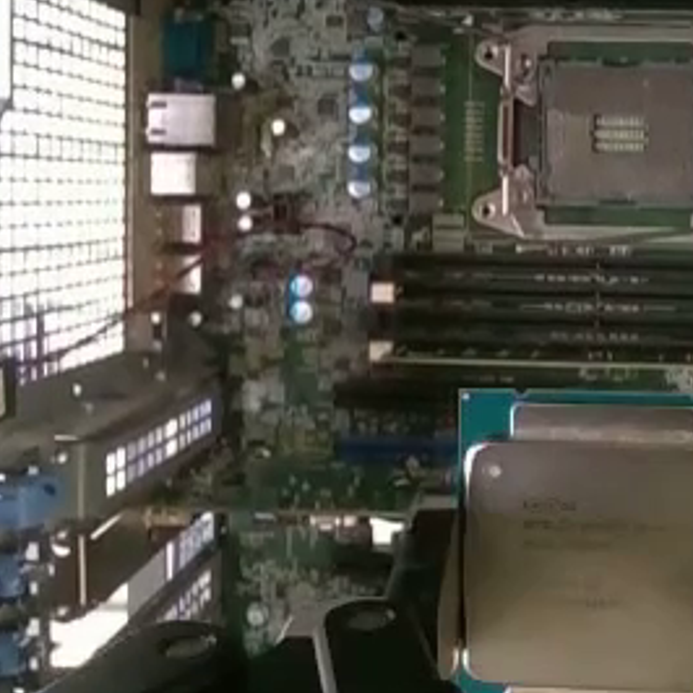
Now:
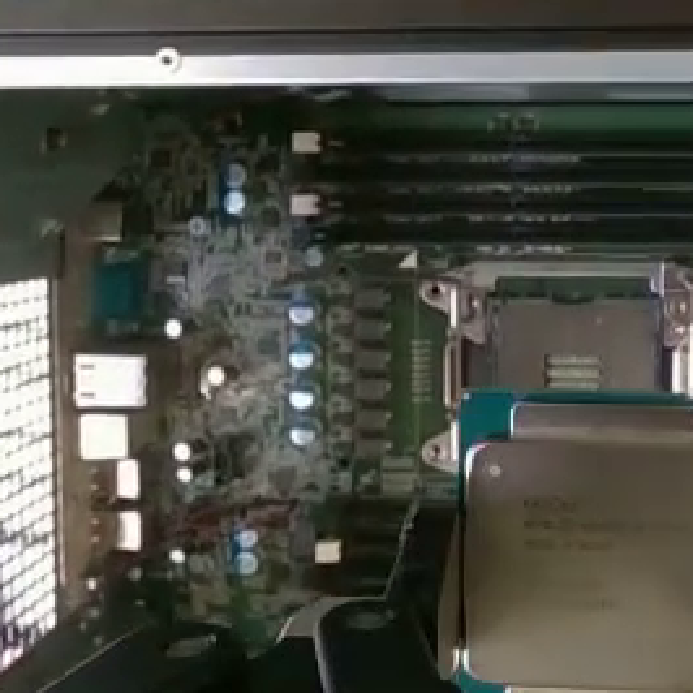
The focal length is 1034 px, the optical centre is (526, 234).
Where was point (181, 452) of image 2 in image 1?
[242, 201]
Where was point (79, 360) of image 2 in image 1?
[152, 98]
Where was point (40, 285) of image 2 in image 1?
[119, 16]
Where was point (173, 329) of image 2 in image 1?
[238, 82]
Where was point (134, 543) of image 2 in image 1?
[195, 287]
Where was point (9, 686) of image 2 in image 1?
[85, 380]
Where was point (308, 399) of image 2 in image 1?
[366, 154]
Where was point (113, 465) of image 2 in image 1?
[179, 207]
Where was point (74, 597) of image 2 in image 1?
[139, 329]
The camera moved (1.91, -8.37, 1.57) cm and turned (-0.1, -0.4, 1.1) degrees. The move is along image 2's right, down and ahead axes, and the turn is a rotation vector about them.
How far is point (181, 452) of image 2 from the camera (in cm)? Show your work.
In image 1: (242, 201)
Lens distortion: small
Without the rotation = (242, 201) rotated by (0.1, 0.4, -1.1) degrees = (249, 205)
Shift in y = 205 - 452 = -247 px
Pixels from centre = 205 - 234 = -29 px
Depth = (focal length · move down - pixels from centre · move ahead) / shift = (1034 · (-8.37) - (-29) · 1.57) / (-247) = (-8654.58 - (-45.53)) / (-247) = -8609.05 / (-247) = 34.9 cm
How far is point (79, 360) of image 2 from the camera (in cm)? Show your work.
In image 1: (152, 98)
Lens distortion: small
Without the rotation = (152, 98) rotated by (0.1, 0.4, -1.1) degrees = (158, 104)
Shift in y = 104 - 360 = -256 px
Pixels from centre = 104 - 234 = -130 px
Depth = (focal length · move down - pixels from centre · move ahead) / shift = (1034 · (-8.37) - (-130) · 1.57) / (-256) = (-8654.58 - (-204.1)) / (-256) = -8450.48 / (-256) = 33.0 cm
